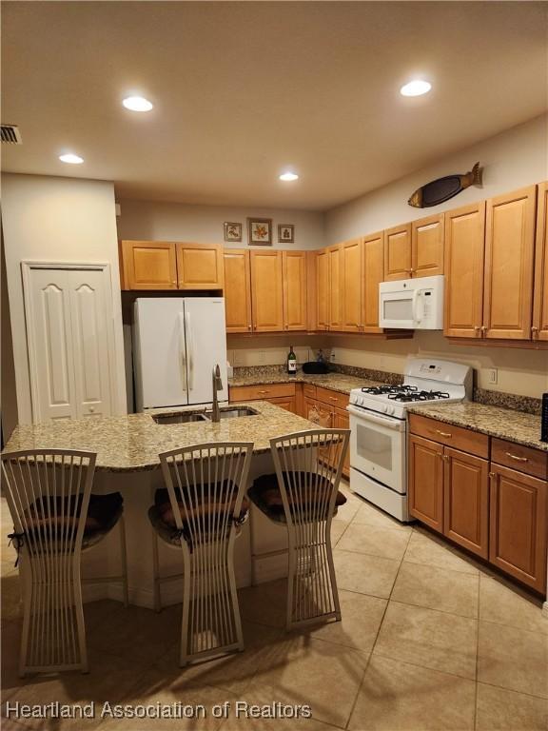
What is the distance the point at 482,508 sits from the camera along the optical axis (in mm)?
2783

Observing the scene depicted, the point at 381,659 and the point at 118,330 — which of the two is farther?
the point at 118,330

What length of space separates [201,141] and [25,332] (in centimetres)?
212

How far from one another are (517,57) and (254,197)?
9.52 feet

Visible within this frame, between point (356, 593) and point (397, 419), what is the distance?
128cm

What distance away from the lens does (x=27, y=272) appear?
12.4 feet

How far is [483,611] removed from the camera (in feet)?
8.05

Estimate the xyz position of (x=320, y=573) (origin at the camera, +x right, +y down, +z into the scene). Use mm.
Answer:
(250, 1127, 2492)

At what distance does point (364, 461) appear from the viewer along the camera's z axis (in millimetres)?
3932

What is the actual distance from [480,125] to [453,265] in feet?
2.93

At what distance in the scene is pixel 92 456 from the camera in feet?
6.28

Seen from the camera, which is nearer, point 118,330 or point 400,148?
point 400,148

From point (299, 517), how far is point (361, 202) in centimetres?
363

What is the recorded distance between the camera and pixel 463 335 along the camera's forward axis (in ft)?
10.5

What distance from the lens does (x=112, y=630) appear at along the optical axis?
234 centimetres

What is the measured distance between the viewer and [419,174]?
396cm

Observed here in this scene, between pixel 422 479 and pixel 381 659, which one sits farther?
pixel 422 479

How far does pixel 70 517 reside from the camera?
2080 mm

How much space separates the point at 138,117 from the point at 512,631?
3470 millimetres

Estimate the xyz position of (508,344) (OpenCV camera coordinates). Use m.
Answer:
(1.49, -0.14, 2.92)

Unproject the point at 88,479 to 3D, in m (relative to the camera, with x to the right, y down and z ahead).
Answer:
(-0.79, 0.48, 1.95)

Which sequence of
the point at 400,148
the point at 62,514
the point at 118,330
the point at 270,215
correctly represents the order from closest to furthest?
the point at 62,514 → the point at 400,148 → the point at 118,330 → the point at 270,215

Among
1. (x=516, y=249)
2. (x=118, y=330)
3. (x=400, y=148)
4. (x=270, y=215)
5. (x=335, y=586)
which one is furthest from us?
(x=270, y=215)
